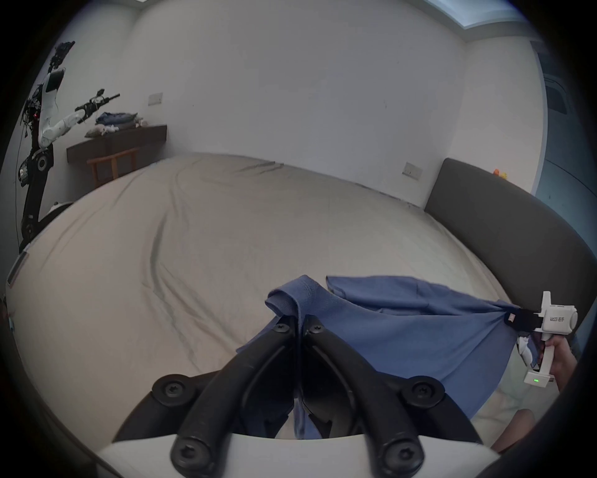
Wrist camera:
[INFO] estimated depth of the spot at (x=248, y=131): 103.8 centimeters
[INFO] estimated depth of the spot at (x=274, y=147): 110.3 centimeters
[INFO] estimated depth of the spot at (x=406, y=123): 94.3 centimeters
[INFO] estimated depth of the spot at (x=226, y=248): 34.7 centimeters
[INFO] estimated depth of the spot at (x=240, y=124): 100.7 centimeters
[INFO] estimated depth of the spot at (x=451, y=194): 94.0 centimeters
